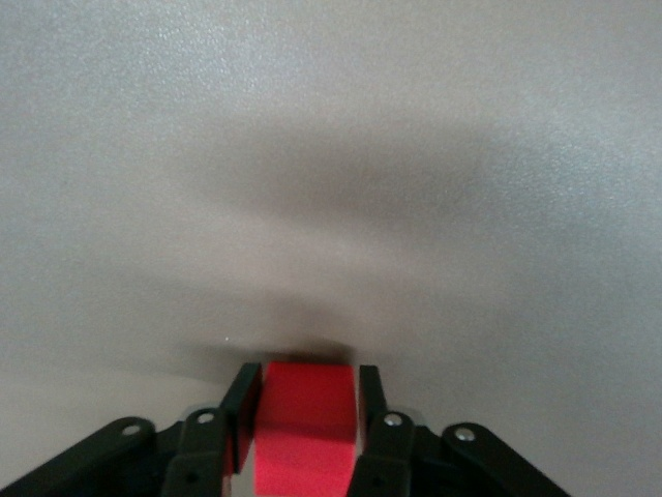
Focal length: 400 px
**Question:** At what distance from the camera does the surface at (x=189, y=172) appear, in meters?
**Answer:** 0.139 meters.

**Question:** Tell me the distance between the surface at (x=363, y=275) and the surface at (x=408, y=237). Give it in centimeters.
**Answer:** 2.2 centimeters.

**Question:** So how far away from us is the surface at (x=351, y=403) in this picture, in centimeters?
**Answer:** 14.0 centimeters.

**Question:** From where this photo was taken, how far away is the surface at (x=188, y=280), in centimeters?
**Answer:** 15.0 centimeters.

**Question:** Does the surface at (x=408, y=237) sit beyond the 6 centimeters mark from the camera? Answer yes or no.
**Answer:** Yes.

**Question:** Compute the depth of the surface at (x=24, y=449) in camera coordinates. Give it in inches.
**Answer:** 6.8 inches.

